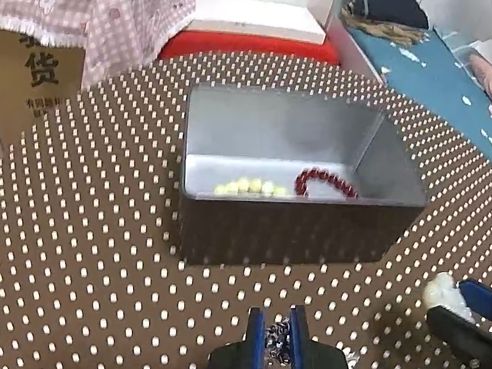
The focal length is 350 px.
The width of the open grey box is 0.120 m.
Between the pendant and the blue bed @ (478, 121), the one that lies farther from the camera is the blue bed.
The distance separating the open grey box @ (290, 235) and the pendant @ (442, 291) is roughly 0.096 m.
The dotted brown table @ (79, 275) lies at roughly 0.196 m from the camera.
